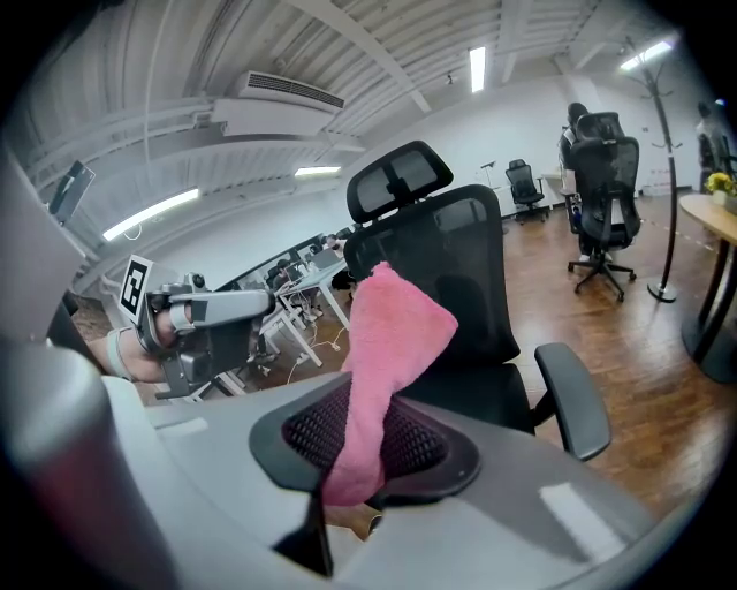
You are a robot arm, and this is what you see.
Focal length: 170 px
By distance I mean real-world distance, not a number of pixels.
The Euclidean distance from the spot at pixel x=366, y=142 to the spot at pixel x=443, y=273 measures 411.9 cm.
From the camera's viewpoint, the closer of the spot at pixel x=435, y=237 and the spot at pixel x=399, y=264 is the spot at pixel x=435, y=237.
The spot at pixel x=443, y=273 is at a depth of 39.4 cm.
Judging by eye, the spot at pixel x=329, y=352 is 179.2 cm from the camera.
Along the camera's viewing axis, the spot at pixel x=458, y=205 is 33.9 cm out.
